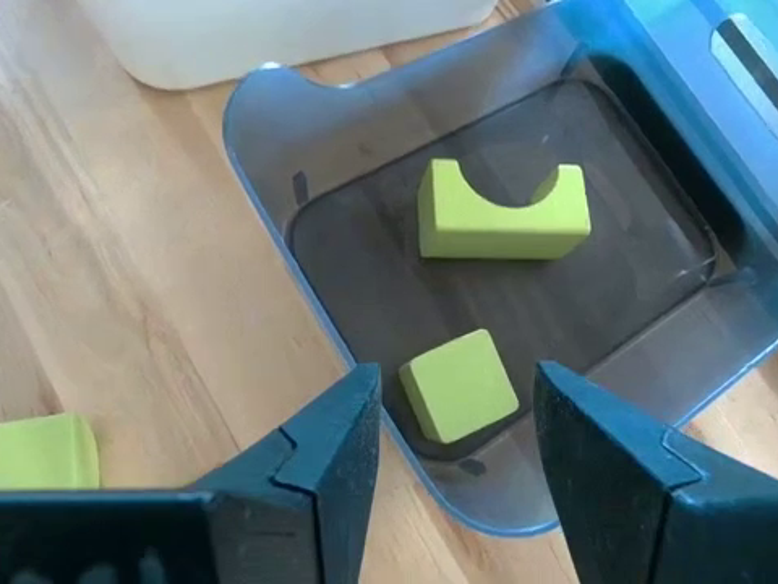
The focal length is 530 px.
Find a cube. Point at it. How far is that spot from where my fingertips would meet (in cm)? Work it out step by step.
Where the fingertips would meet: at (464, 385), depth ~ 10.9 cm
Cube: at (457, 386), depth ~ 17.8 cm
Forward = object depth - fingertip depth = 17.8 - 10.9 = 6.9 cm
Right of the fingertips ~ 0.4 cm
Down from the fingertips ~ 1.2 cm
Total distance = sqrt(forward**2 + right**2 + down**2) = sqrt(6.9**2 + 0.4**2 + 1.2**2) = 7.0 cm
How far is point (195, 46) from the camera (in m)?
0.20
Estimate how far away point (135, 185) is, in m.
0.20
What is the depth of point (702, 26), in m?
0.21
